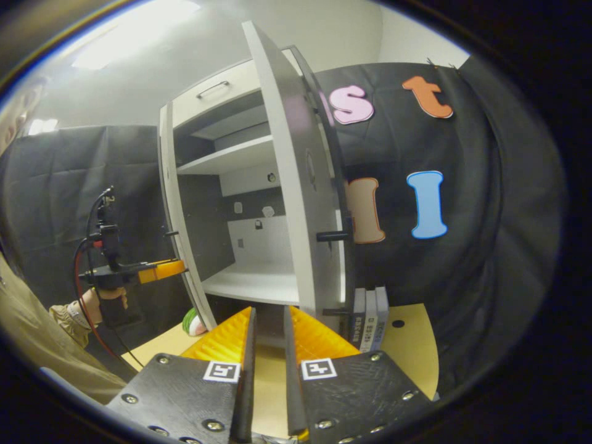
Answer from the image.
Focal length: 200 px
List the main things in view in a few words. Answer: Cabinet, wall letters, books, table, grippers, person's hand
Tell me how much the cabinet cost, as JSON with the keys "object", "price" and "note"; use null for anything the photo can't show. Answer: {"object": "cabinet", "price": null, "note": "The price can't be told from the photo."}
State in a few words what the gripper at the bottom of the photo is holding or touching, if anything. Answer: Nothing; its jaws look empty
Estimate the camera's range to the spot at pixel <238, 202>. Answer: The distance between the camera and the spot at pixel <238, 202> comes out to 23.9 inches.
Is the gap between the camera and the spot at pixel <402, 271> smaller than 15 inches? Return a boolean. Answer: False
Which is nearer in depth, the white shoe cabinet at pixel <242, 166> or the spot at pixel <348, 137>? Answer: Out of the white shoe cabinet at pixel <242, 166> and the spot at pixel <348, 137>, closest to the camera is the white shoe cabinet at pixel <242, 166>.
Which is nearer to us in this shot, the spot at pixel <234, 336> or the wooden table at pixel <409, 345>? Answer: Of the two, the spot at pixel <234, 336> and the wooden table at pixel <409, 345>, the one nearest the camera is the spot at pixel <234, 336>.
